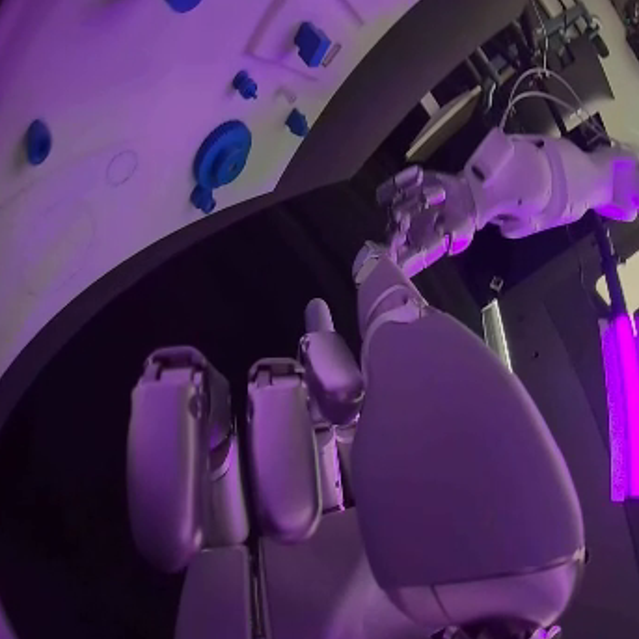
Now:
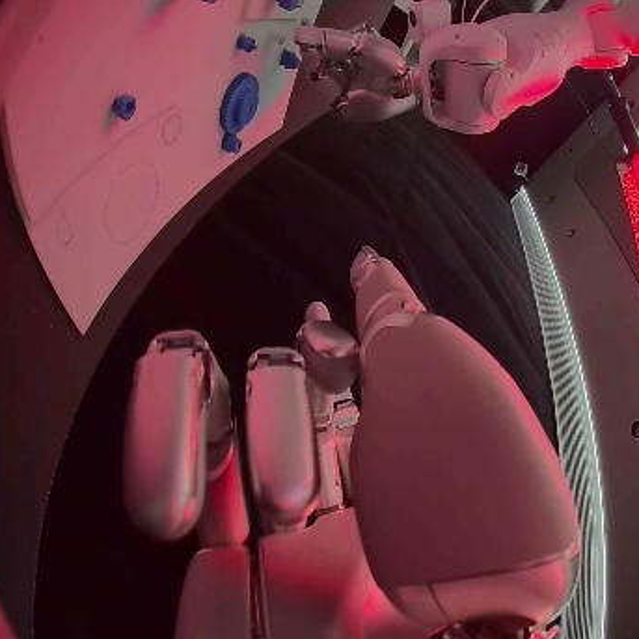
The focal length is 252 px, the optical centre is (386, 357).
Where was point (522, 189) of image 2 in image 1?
[494, 302]
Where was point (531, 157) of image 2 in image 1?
[507, 274]
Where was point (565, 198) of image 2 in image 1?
[534, 321]
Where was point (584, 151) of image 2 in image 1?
[558, 280]
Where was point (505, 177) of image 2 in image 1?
[481, 287]
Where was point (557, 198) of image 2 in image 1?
[526, 319]
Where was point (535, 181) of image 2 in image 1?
[507, 298]
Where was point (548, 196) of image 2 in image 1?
[517, 315]
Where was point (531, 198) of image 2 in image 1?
[502, 312]
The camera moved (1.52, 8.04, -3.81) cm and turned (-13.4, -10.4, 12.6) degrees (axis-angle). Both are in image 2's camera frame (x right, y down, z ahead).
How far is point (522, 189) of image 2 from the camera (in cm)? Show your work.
Match in image 1: (494, 302)
Lens distortion: too large to triangulate
Depth by eye ≈ 273.7 cm
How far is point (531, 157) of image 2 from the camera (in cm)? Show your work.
Match in image 1: (507, 274)
Lens distortion: too large to triangulate
Depth by eye ≈ 247.6 cm
